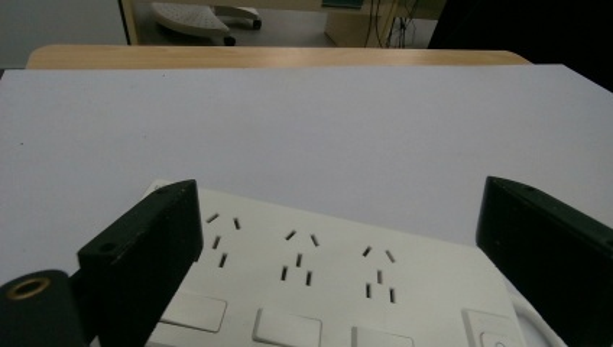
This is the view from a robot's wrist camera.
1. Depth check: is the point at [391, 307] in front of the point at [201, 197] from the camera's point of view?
Yes
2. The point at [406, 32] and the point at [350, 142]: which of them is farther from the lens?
It would be the point at [406, 32].
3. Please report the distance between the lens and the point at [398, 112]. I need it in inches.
I'd say 13.5 inches.
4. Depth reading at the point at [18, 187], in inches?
It's roughly 7.5 inches from the lens.
